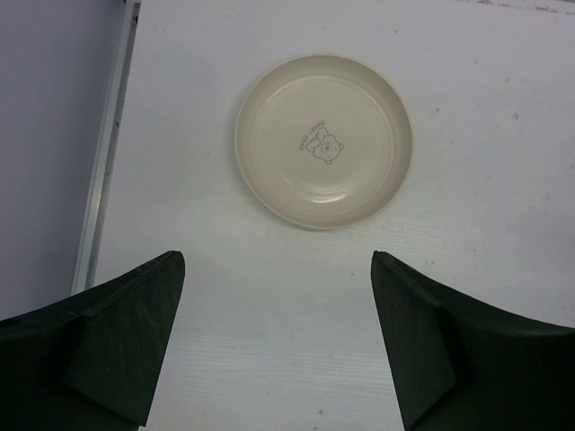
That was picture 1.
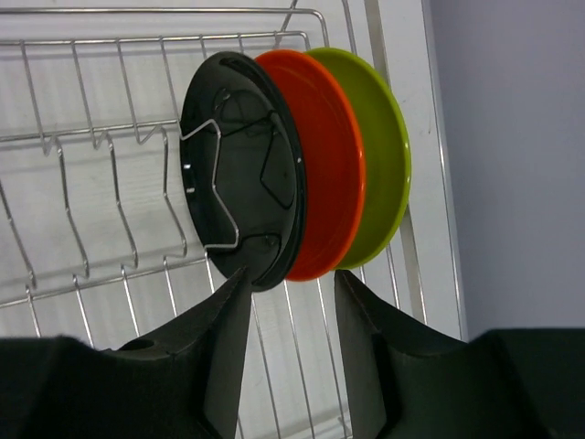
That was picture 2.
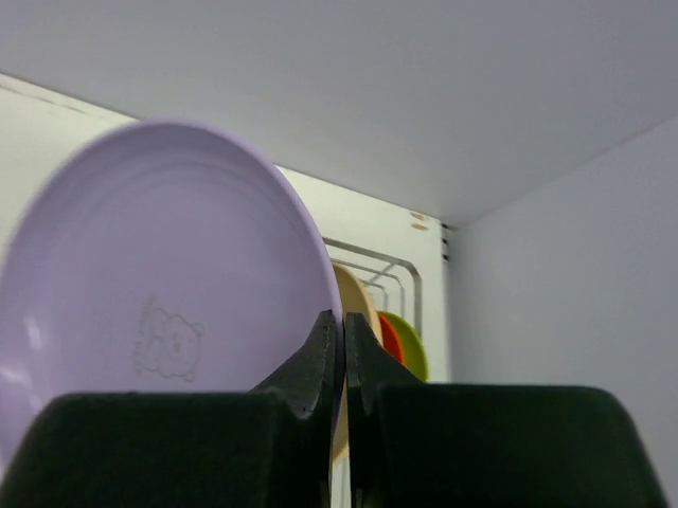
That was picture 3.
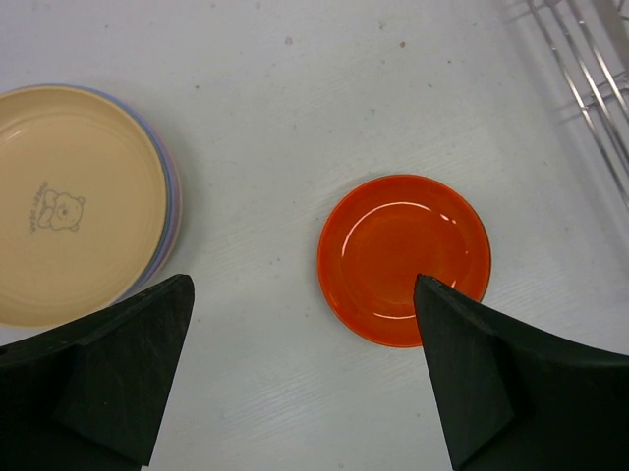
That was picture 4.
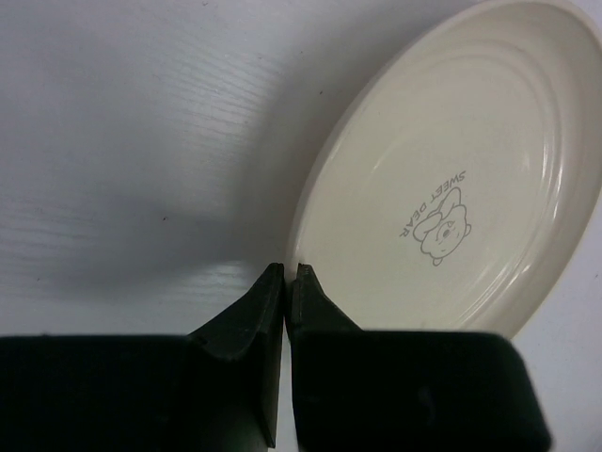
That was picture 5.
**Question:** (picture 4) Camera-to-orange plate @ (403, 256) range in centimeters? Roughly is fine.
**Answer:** Somewhere near 35 cm.

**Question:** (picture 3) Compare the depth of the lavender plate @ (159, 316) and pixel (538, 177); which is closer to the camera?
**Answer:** That's the lavender plate @ (159, 316).

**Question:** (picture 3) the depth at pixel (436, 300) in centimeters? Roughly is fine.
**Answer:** I'd estimate 63 cm.

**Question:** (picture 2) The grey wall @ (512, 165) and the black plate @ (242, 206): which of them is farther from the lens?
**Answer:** The grey wall is the more distant one.

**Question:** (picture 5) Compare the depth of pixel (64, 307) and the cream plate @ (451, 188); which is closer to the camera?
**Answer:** That would be pixel (64, 307).

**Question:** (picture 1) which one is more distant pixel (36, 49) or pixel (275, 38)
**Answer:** Pixel (275, 38), I'd say.

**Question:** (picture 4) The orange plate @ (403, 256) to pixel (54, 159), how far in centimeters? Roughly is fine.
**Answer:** approx 31 cm

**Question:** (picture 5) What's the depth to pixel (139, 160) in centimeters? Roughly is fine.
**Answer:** That's 12 cm.

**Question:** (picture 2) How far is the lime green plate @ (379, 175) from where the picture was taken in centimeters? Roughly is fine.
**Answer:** The camera is 21 cm from the lime green plate @ (379, 175).

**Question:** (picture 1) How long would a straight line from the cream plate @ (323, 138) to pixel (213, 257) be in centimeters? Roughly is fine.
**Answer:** It comes to 18 cm.

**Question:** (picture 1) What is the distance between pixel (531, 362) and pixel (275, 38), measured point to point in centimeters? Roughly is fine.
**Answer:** The distance is about 44 cm.

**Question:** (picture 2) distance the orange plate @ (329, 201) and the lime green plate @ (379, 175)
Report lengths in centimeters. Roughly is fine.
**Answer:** It's about 3 cm.

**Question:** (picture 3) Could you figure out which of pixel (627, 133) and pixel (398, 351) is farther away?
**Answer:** Pixel (627, 133) is more distant.

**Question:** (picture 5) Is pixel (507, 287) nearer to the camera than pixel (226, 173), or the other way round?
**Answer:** Pixel (226, 173) is nearer the lens.

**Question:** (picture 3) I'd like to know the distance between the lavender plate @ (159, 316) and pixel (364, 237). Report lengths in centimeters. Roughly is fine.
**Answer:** They're about 43 cm apart.

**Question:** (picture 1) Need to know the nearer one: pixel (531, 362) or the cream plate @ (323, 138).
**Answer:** Pixel (531, 362) is closer.

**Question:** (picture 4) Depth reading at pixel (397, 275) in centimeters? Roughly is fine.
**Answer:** 35 cm from the camera.

